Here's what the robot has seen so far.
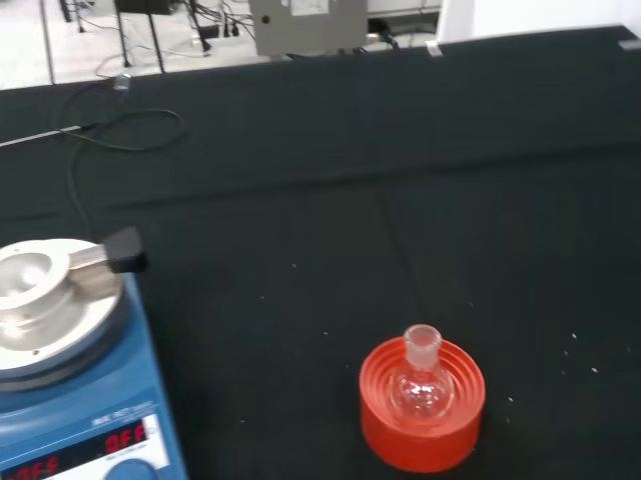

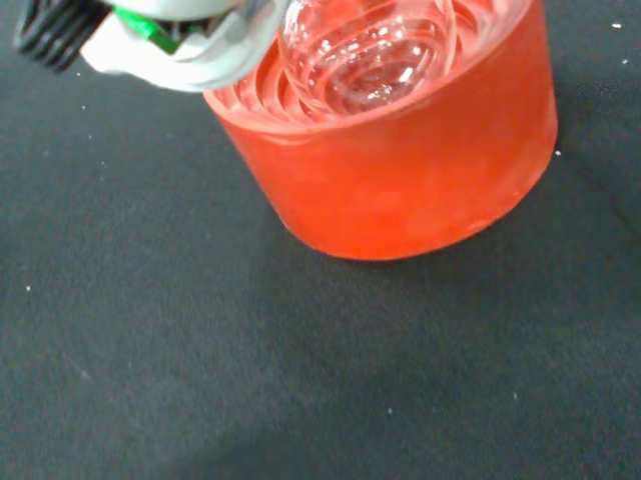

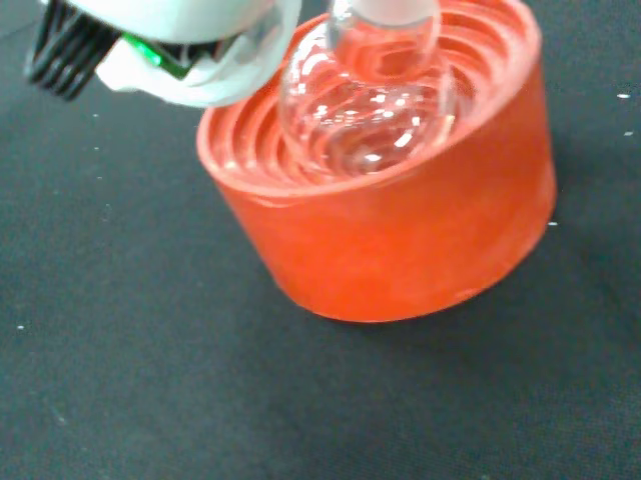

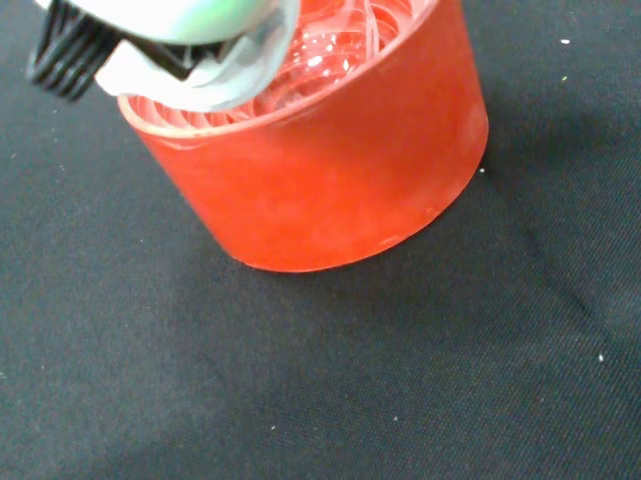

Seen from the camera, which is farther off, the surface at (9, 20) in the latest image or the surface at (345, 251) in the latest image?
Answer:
surface at (9, 20) in the latest image
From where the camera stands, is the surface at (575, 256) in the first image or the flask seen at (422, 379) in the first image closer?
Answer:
flask seen at (422, 379) in the first image
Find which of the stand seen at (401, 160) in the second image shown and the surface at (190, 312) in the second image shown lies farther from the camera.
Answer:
surface at (190, 312) in the second image shown
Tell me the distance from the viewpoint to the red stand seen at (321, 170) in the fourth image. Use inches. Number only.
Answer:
5.5
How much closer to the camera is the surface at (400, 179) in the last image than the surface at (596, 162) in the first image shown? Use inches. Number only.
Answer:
23.6
